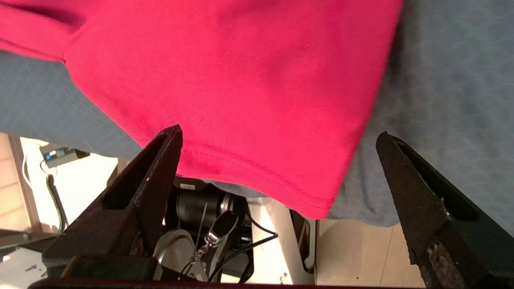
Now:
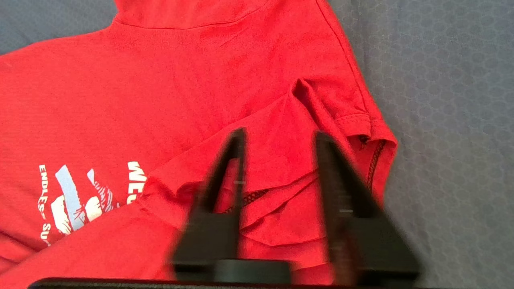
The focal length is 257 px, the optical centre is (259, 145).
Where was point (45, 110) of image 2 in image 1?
out of view
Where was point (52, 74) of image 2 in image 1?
out of view
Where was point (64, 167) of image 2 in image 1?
out of view
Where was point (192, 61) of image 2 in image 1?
out of view
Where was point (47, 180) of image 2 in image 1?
out of view
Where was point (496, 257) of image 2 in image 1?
out of view
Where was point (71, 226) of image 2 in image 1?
out of view
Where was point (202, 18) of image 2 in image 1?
out of view
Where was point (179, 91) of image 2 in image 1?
out of view
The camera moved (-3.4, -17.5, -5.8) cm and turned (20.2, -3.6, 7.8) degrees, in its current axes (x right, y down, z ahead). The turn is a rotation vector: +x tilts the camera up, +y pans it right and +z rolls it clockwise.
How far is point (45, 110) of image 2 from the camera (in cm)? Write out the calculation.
Match in image 1: out of view, so can't triangulate
Depth by eye ≈ 30.5 cm
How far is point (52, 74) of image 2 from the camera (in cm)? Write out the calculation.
Match in image 1: out of view, so can't triangulate
Depth by eye ≈ 29.8 cm
